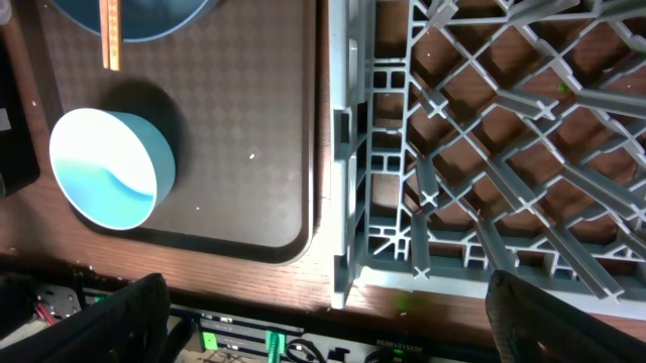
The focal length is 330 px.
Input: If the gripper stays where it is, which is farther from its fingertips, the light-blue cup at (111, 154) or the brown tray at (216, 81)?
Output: the light-blue cup
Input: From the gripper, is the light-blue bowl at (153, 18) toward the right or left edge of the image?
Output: left
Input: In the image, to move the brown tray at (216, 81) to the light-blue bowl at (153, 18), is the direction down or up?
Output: up
